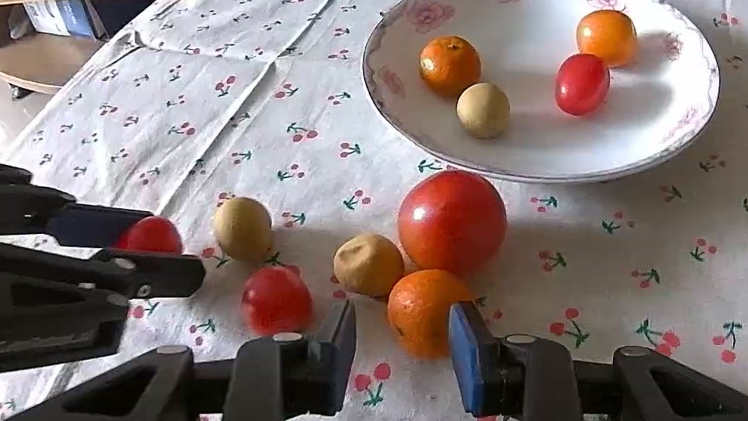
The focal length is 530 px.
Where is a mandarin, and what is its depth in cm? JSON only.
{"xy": [423, 310], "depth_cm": 17.3}
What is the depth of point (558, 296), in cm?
20.1
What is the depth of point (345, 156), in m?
0.270
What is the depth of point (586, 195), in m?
0.232
